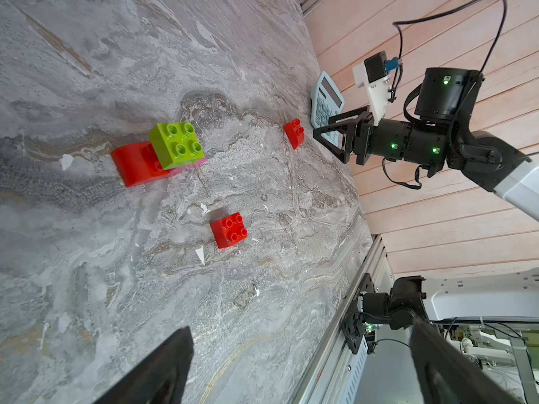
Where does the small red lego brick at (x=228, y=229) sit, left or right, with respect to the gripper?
left
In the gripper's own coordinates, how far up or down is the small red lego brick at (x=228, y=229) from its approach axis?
52 millimetres down
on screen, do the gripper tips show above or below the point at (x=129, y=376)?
above
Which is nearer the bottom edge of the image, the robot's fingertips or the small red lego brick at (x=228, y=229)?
the robot's fingertips
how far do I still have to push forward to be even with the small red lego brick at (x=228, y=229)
161 millimetres
